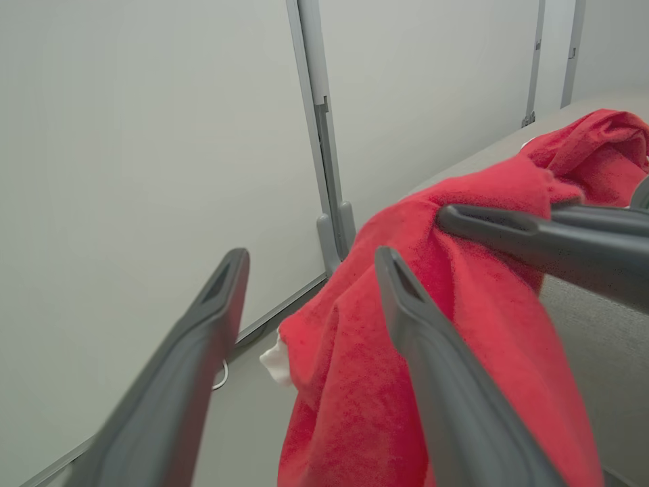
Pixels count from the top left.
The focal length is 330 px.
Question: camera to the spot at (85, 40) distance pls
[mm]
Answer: about 418 mm

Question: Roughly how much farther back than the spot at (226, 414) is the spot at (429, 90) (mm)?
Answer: about 274 mm

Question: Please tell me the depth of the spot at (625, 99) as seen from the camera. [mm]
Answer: about 808 mm

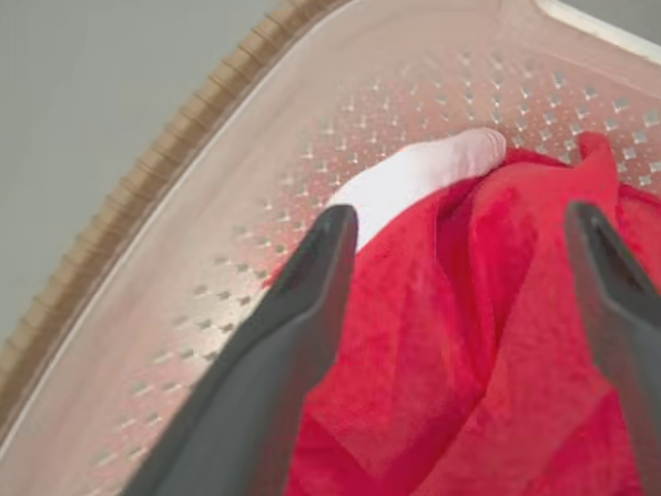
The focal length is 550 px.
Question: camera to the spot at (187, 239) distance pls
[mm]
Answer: about 213 mm

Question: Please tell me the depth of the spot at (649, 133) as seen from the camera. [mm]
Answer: about 184 mm

